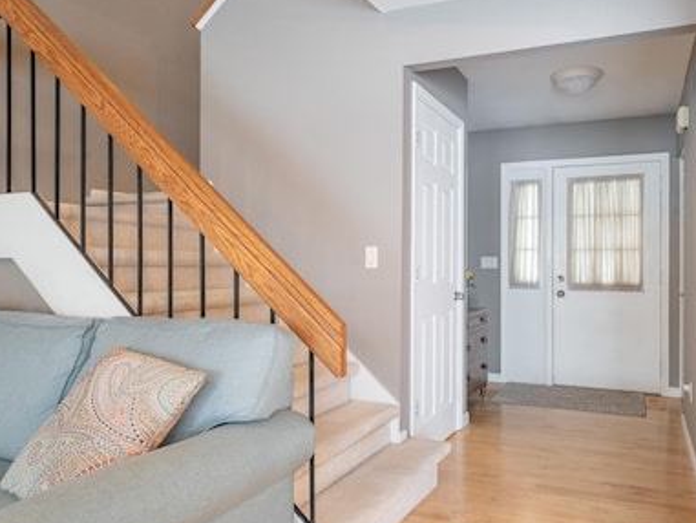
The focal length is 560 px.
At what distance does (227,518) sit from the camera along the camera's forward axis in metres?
1.45

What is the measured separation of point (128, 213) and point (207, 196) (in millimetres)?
1435

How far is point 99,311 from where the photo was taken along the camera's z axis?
2225 mm

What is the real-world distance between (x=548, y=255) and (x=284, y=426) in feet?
13.5

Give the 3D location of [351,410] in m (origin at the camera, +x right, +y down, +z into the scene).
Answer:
(0.03, 0.75, 2.81)

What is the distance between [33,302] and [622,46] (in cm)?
339

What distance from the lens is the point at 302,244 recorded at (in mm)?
3251

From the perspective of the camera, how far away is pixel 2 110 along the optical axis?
3.26 metres

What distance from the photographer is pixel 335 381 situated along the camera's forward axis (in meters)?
2.90

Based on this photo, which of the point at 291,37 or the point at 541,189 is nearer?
the point at 291,37

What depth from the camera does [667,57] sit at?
11.2 ft

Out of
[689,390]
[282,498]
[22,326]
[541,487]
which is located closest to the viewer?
[282,498]

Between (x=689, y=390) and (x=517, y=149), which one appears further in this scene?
(x=517, y=149)

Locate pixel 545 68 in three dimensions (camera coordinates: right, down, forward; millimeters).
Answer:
(1334, -1290, 3690)

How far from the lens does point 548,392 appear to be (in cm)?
475

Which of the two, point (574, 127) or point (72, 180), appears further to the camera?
point (574, 127)

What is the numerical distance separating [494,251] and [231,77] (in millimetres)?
3003

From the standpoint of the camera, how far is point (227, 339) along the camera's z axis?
165cm

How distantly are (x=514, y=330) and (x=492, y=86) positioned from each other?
233 cm

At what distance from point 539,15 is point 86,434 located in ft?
8.19

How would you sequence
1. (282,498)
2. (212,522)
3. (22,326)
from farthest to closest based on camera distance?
1. (22,326)
2. (282,498)
3. (212,522)

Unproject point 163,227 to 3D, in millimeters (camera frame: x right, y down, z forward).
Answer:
(-1004, -180, 3290)

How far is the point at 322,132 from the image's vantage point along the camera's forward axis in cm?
321
